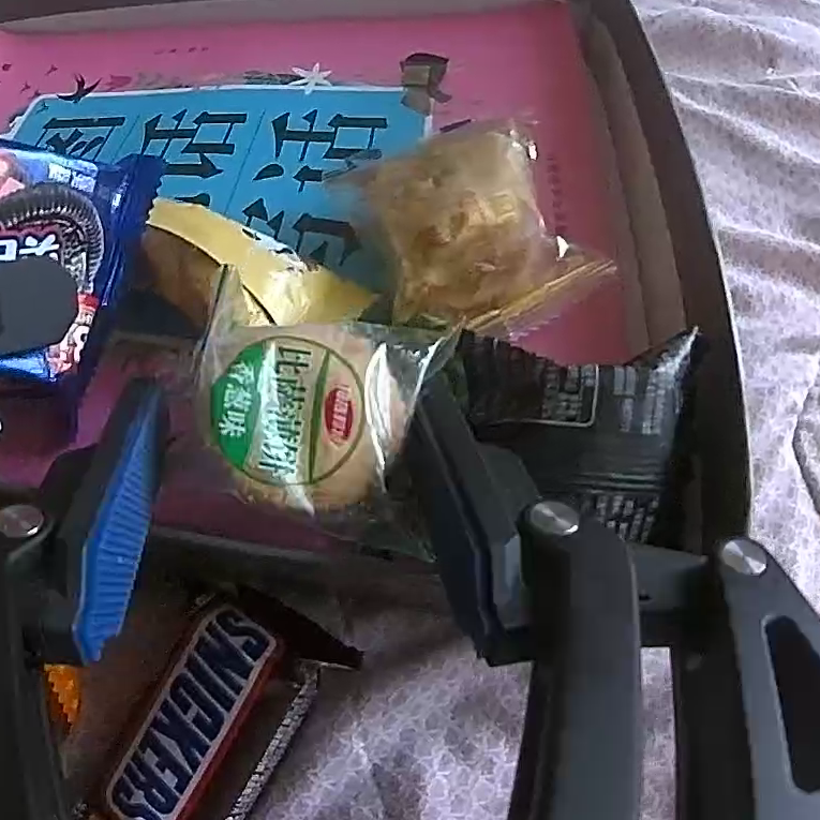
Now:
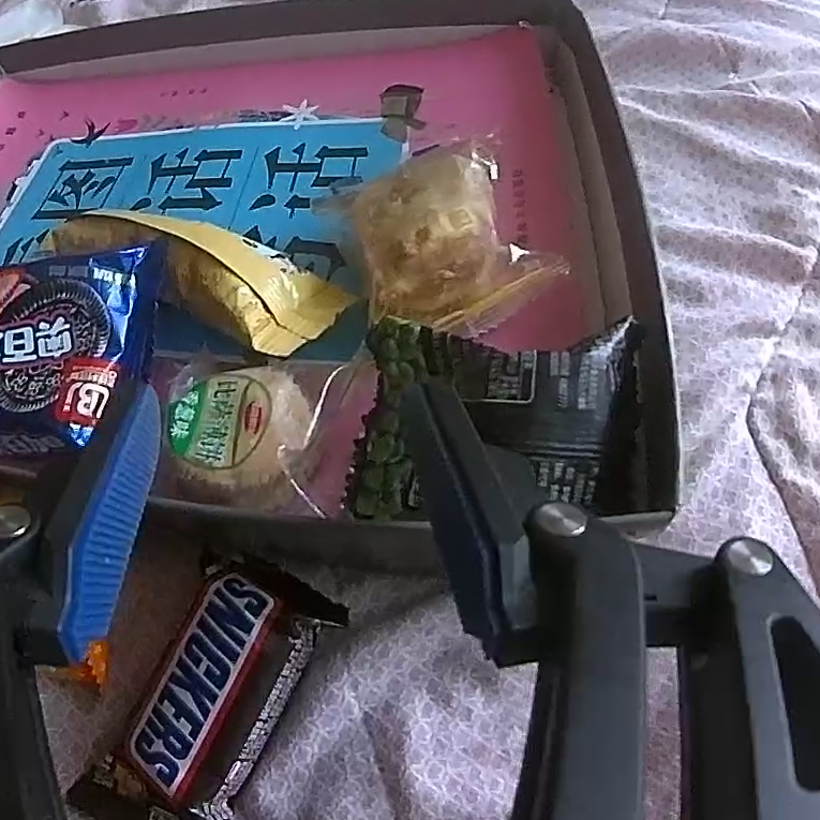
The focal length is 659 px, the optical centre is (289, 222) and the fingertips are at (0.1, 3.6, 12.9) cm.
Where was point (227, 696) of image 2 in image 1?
[219, 746]
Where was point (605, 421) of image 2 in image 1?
[669, 448]
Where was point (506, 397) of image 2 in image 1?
[563, 418]
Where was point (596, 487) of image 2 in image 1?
[653, 523]
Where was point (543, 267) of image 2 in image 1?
[587, 264]
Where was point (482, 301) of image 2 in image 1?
[522, 300]
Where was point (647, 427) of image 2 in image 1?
[707, 454]
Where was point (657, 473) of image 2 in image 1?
[716, 508]
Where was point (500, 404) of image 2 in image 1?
[555, 426]
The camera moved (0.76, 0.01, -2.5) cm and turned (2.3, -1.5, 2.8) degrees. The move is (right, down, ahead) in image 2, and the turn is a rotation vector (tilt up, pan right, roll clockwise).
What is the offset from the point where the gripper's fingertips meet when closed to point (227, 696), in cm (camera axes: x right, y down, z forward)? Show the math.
Same point in image 1: (219, 746)
Lens distortion: too large to triangulate
Estimated depth: about 11.5 cm
Right of the camera: about -1.3 cm
Down from the camera: about 10.2 cm
Offset = (right, down, depth) - fingertips = (-1.3, 10.2, 11.5) - (0.1, 3.6, 12.9) = (-1.4, 6.6, -1.4) cm
Would the fingertips close on that exact spot? no
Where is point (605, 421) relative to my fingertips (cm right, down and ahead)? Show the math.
Same point in image 1: (669, 448)
Lens distortion: too large to triangulate
Estimated depth: about 12.3 cm
Right of the camera: about 6.7 cm
Down from the camera: about 4.2 cm
Offset = (right, down, depth) - fingertips = (6.7, 4.2, 12.3) - (0.1, 3.6, 12.9) = (6.6, 0.6, -0.6) cm
Would the fingertips close on that exact spot? no
